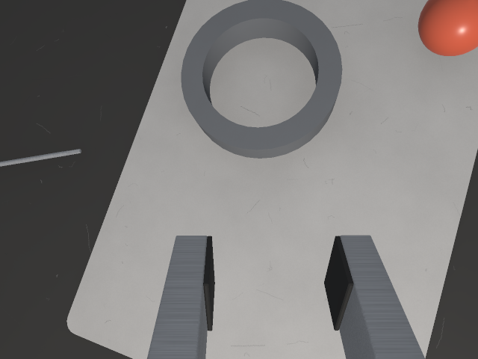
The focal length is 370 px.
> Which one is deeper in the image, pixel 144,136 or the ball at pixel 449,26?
Pixel 144,136.
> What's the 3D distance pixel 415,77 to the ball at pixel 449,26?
About 1.5 inches.
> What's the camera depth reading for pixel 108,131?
About 10.8 inches.
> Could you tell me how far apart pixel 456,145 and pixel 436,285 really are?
About 3.6 inches.
